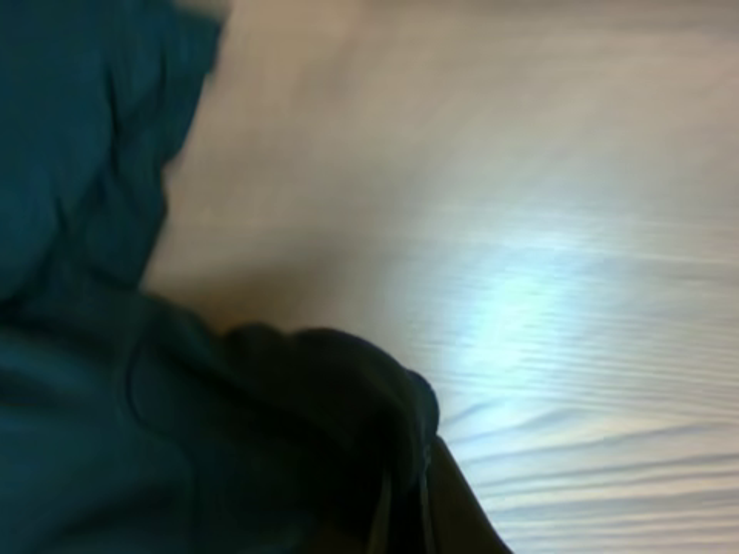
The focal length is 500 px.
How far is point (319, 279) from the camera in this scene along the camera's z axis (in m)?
0.301

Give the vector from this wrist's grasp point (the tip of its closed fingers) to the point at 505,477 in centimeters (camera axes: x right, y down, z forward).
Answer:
(7.3, 8.3, 18.9)

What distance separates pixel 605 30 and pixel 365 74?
0.500 ft

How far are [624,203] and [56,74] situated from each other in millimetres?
342

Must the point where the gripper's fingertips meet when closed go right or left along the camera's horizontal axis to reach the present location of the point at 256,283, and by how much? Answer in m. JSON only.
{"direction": "left", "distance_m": 0.073}

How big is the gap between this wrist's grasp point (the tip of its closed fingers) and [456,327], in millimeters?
203

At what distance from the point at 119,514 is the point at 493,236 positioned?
10.74 inches

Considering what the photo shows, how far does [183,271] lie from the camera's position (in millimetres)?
308

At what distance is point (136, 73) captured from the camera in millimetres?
301

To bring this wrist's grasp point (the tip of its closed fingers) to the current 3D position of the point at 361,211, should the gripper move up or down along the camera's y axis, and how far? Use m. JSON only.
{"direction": "up", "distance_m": 0.073}

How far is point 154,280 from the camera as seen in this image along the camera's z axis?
1.012 ft

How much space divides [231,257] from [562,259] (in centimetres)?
19.8

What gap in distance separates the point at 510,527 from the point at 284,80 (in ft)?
0.980

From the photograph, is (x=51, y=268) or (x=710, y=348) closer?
(x=710, y=348)

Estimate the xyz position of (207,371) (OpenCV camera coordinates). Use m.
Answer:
(-0.094, 0.055, 0.299)

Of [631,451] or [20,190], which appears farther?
[20,190]

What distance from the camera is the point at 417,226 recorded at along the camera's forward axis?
0.299 metres

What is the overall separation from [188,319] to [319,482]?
12.2cm

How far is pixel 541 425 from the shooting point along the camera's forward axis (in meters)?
0.284

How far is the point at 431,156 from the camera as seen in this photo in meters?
0.302

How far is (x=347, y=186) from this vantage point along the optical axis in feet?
0.998

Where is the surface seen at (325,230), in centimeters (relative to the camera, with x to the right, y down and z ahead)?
(-2.6, -2.8, 30.3)

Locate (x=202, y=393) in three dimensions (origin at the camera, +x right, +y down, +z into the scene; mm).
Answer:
(-96, 68, 299)

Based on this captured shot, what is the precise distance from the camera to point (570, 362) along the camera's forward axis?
0.937 ft

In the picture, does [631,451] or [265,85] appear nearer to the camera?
[631,451]
